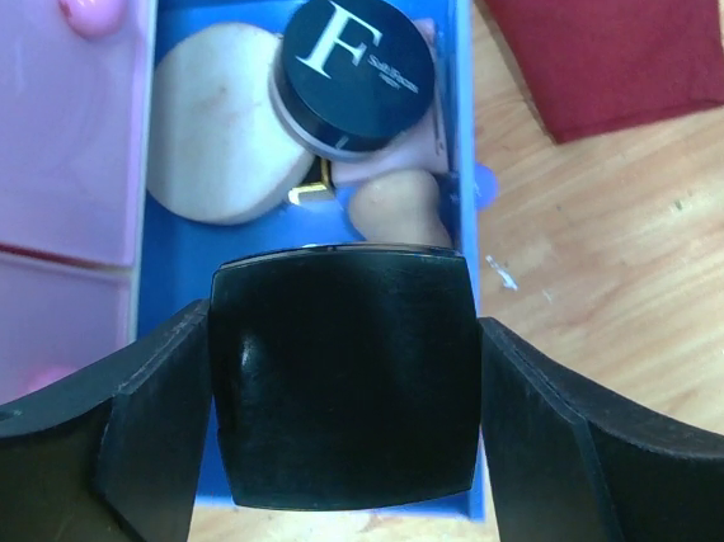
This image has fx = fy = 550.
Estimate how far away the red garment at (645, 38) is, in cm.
31.7
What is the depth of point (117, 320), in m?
0.174
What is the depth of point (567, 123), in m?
0.318
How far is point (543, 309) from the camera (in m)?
0.317
